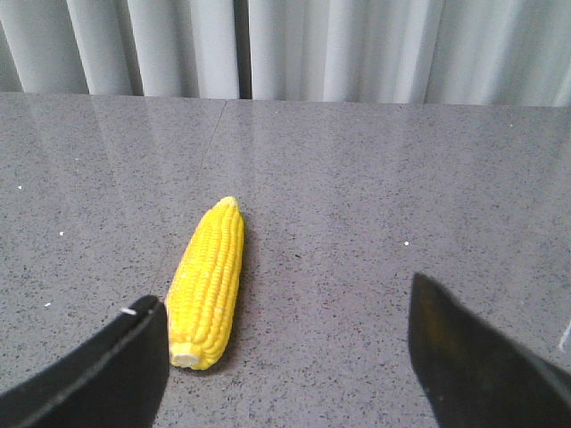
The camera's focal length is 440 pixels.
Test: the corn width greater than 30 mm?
Yep
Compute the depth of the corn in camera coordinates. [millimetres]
About 320 mm
